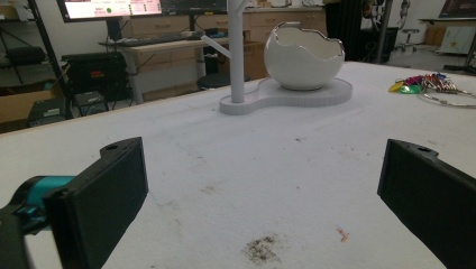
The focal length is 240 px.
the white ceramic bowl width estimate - 0.124 m.
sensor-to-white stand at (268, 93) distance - 0.412 m.
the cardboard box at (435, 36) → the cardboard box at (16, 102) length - 5.429 m.
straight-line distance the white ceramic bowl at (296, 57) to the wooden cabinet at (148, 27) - 2.168 m.
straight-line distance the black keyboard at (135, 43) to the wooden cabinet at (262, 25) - 1.751 m.
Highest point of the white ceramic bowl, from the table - 0.109 m.
